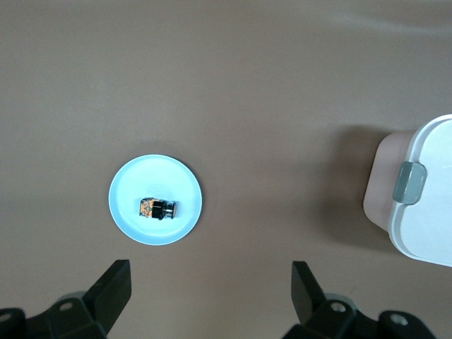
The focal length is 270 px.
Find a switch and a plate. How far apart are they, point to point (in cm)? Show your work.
Switch: at (158, 209), depth: about 53.6 cm
Plate: at (169, 177), depth: about 55.6 cm
Difference in the image plane: about 6.4 cm
Depth difference = 55.6 - 53.6 = 2.0 cm
Total distance = sqrt(difference in the image plane^2 + depth difference^2) = sqrt(6.4^2 + 2.0^2) = 6.7 cm
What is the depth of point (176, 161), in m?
0.540
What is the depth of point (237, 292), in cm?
59.6
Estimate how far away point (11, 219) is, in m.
0.558
